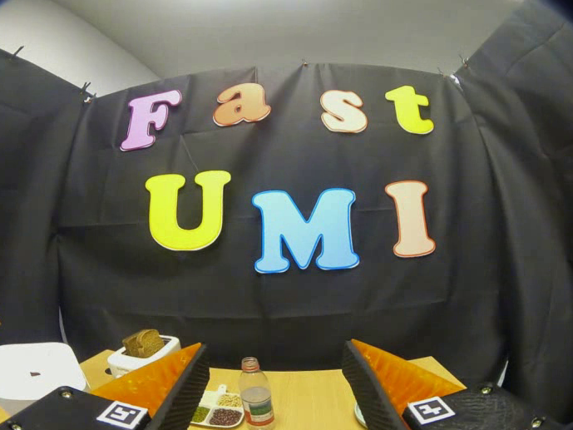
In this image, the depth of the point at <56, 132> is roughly 97.3 cm.
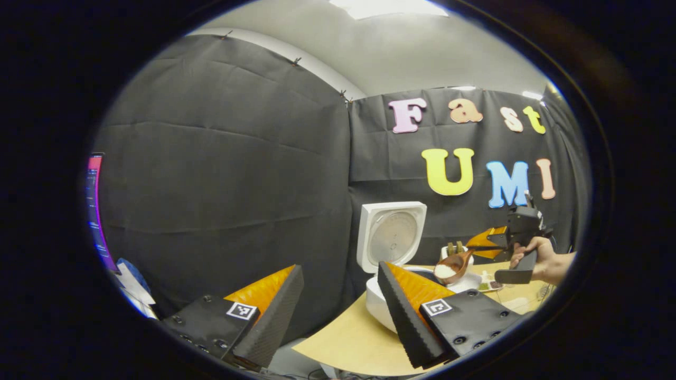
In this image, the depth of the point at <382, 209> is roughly 46.3 cm.
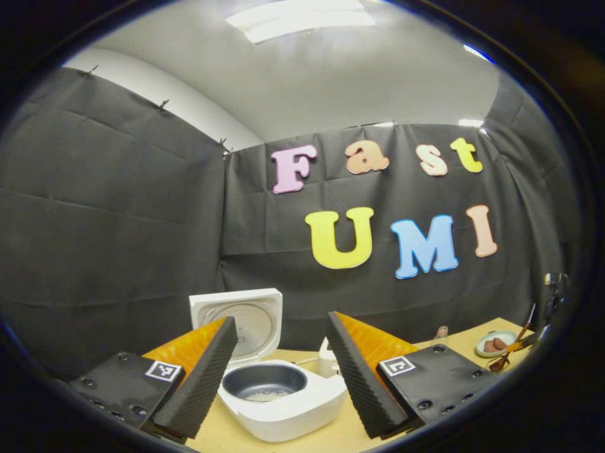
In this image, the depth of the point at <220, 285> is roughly 109.7 cm.
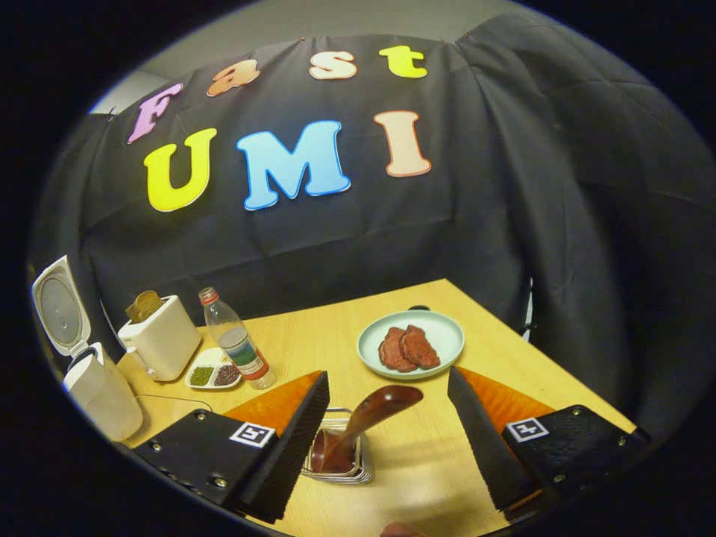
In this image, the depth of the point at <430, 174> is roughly 71.8 cm.
